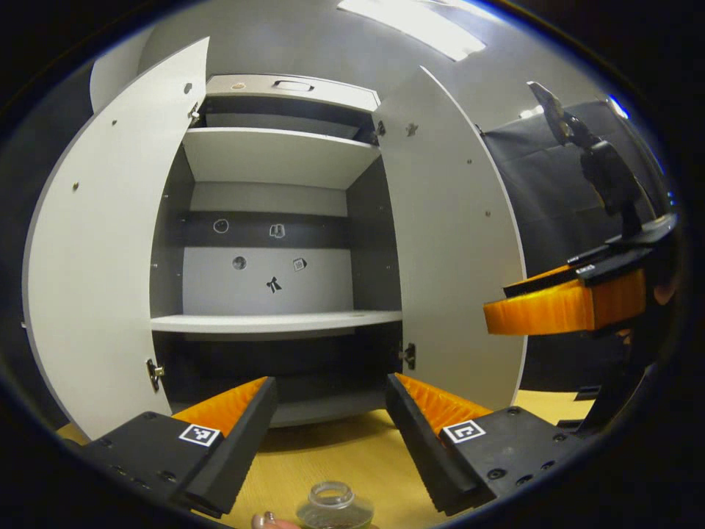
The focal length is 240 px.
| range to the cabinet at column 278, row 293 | 63 cm. |
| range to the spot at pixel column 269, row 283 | 62 cm. |
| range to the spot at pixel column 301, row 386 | 50 cm. |
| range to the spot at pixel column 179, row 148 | 36 cm. |
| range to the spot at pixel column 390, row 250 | 52 cm. |
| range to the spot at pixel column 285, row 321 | 38 cm. |
